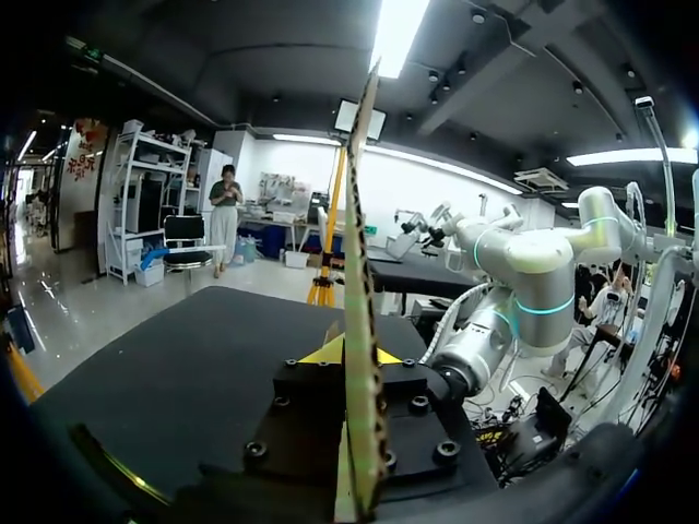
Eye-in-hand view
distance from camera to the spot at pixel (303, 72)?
The distance between the lens and the spot at pixel (303, 72) is 289.1 centimetres.
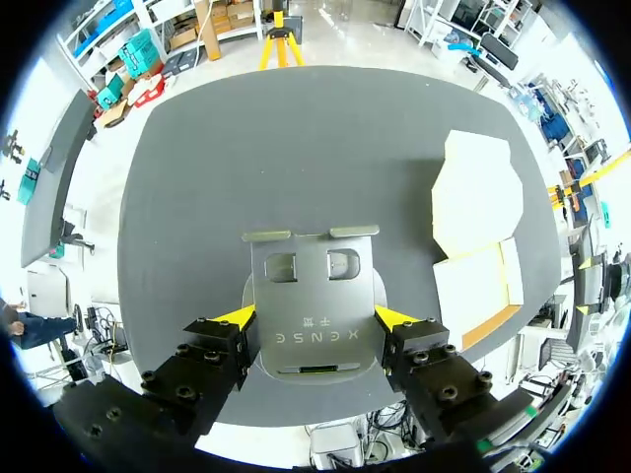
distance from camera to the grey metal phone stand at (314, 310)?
The distance between the lens and the grey metal phone stand at (314, 310) is 9.5 centimetres.
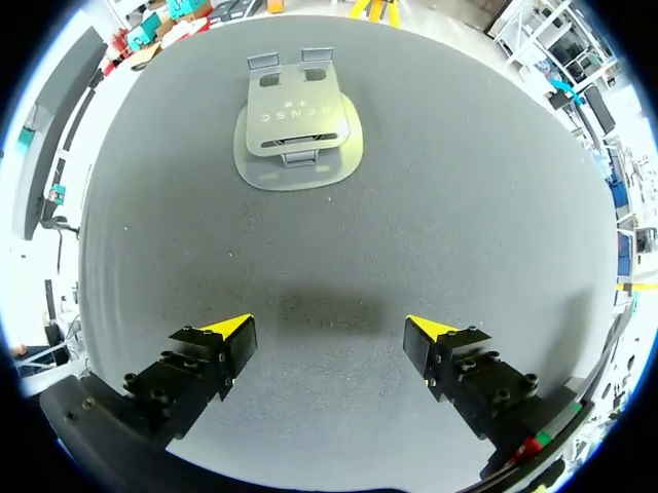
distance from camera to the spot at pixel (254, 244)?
The distance between the lens and the spot at pixel (254, 244) is 11.9 centimetres.
